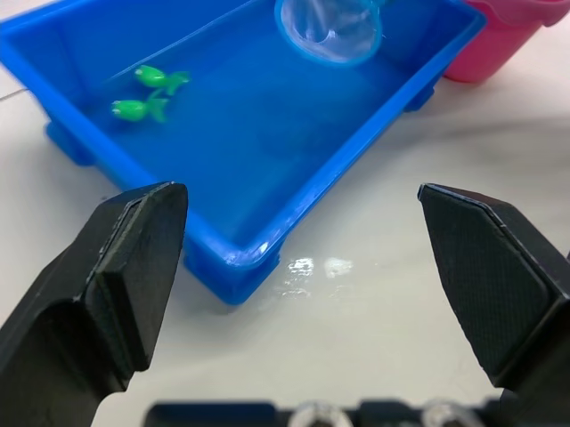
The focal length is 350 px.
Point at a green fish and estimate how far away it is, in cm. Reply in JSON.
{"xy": [149, 76], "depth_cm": 24.7}
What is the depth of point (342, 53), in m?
0.224
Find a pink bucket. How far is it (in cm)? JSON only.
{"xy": [515, 20], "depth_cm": 28.4}
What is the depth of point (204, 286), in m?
0.222
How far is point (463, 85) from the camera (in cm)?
36.7
